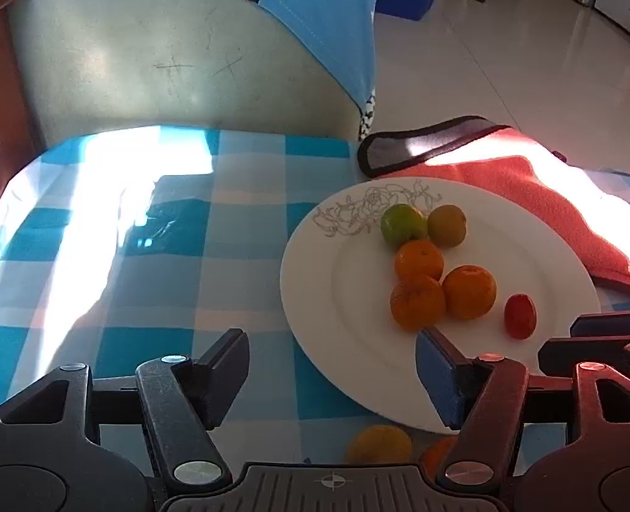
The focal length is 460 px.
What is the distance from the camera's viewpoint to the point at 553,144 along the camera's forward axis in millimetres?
1073

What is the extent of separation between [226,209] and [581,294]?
25.5cm

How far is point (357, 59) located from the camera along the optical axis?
36.1cm

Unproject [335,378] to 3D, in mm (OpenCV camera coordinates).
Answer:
(10, 61, 224)

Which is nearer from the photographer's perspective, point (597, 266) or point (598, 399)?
point (598, 399)

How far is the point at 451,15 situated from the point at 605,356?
1.938 m

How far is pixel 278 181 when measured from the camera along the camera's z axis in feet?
1.177

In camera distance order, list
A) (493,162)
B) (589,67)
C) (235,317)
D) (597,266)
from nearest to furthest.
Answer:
(235,317) → (597,266) → (493,162) → (589,67)

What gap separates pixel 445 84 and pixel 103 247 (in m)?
1.168

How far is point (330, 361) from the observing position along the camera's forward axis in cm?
23.3

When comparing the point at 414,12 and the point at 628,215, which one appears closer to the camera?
the point at 628,215

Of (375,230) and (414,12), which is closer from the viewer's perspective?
(375,230)

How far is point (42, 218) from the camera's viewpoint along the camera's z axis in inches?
12.48

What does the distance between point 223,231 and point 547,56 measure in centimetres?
173.3

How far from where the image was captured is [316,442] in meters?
0.216

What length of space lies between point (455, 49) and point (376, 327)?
145.5 centimetres

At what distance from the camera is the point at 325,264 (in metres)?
0.284

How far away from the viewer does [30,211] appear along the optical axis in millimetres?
322

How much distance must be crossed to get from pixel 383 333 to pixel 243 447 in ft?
0.326

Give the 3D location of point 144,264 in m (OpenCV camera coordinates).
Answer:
(-0.112, 0.006, 0.290)

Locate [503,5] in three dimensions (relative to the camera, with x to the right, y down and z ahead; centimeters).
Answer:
(94.7, -126.2, 195.9)

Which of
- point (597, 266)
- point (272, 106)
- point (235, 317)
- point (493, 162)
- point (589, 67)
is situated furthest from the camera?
point (589, 67)

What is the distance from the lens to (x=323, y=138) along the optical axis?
15.58 inches
